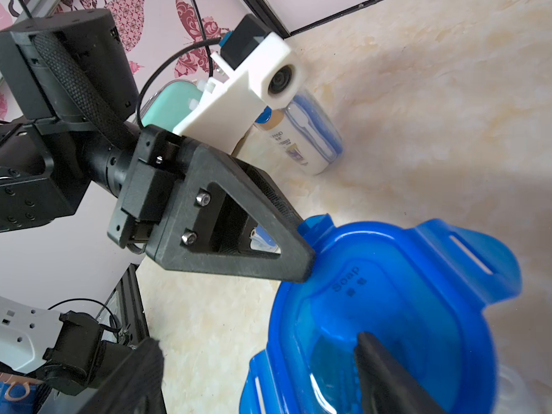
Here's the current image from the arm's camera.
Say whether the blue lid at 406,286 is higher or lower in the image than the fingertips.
Higher.
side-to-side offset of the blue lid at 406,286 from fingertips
5.8 centimetres right.
